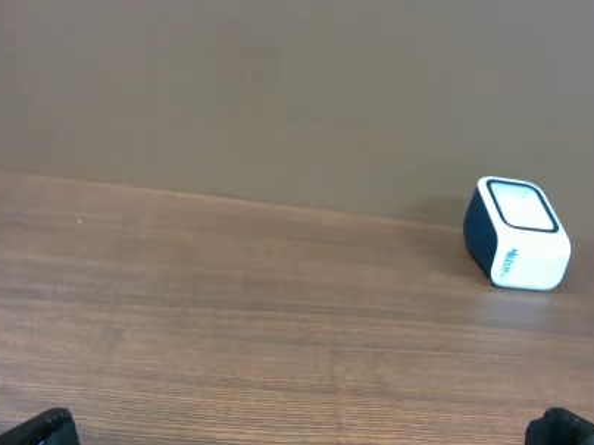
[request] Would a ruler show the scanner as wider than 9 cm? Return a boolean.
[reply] true
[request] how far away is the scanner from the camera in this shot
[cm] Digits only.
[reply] 50.9
